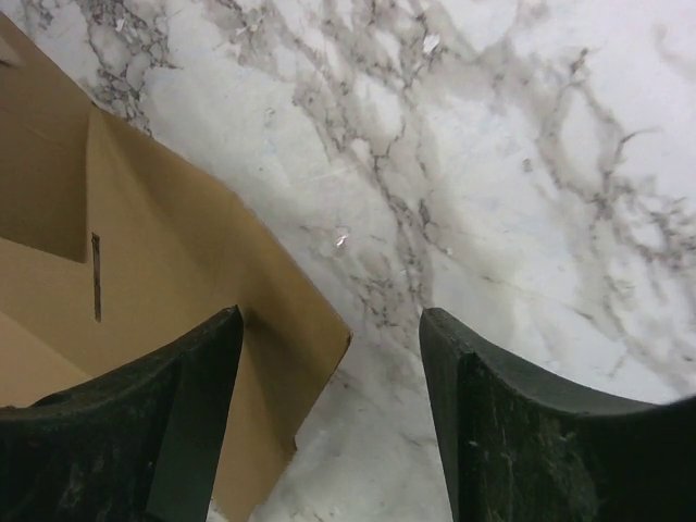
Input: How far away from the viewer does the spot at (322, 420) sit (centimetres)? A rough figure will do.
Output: Roughly 24 cm.
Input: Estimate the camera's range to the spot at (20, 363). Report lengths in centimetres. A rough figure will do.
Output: Approximately 27 cm.
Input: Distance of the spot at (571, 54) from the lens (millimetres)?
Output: Roughly 233 mm from the viewpoint.
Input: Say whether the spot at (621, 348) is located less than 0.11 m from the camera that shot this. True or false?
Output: False
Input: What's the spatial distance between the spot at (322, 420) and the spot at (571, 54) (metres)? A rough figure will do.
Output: Just about 0.24 m.
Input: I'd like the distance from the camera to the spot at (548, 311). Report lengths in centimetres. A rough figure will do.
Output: It's roughly 22 cm from the lens.
